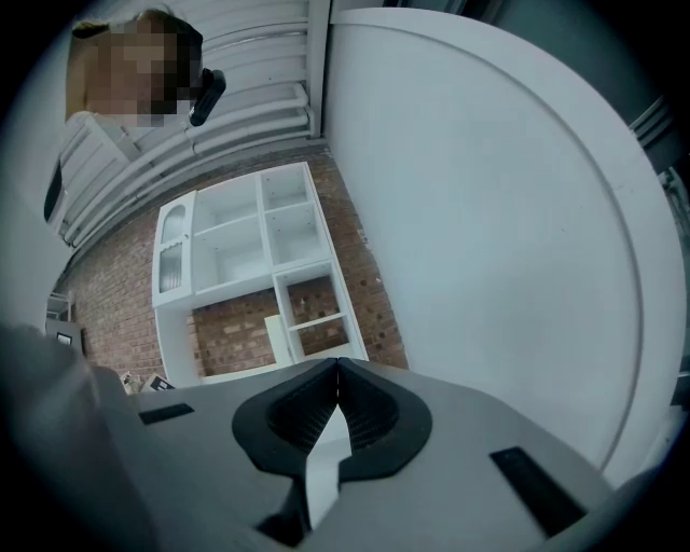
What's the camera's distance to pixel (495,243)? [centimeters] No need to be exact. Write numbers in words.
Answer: Thirty-one centimetres
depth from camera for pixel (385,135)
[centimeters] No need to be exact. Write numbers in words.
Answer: Fifty-five centimetres
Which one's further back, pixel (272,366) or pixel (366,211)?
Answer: Pixel (366,211)
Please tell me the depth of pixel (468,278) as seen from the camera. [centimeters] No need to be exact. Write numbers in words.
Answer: Forty-one centimetres
